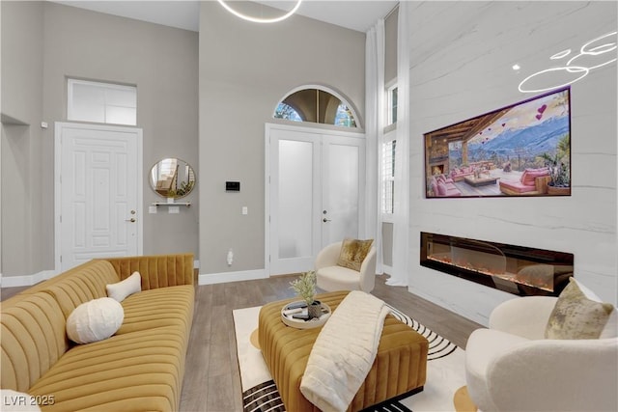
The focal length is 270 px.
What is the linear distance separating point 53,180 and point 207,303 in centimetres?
337

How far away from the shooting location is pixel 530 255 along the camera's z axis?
242cm

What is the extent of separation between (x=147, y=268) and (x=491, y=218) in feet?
11.7

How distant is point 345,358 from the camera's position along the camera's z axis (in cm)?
143

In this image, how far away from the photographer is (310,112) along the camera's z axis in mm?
4887

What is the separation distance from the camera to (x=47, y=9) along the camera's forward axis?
4.26 metres

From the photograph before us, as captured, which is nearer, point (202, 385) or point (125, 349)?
point (125, 349)

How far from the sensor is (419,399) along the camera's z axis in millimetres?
1715

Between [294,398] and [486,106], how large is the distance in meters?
3.12

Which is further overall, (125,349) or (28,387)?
(125,349)

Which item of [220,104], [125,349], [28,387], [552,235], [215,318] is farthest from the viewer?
[220,104]

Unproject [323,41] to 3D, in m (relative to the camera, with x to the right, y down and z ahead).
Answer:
(0.27, -3.01, 4.89)

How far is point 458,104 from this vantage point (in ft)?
10.1

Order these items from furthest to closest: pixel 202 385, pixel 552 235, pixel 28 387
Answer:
1. pixel 552 235
2. pixel 202 385
3. pixel 28 387

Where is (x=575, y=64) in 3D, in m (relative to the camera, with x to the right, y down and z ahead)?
(2.11, -1.12, 2.12)

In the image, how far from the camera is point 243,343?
2398mm

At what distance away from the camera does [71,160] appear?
4.36 meters

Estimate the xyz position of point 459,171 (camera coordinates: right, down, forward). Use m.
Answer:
(1.73, -0.40, 3.08)

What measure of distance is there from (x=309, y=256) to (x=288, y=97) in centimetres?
287

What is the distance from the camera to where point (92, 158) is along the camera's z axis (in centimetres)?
447

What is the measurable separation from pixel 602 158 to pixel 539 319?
1297 millimetres

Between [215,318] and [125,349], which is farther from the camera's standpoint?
[215,318]

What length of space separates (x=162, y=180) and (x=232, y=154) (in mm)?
1518
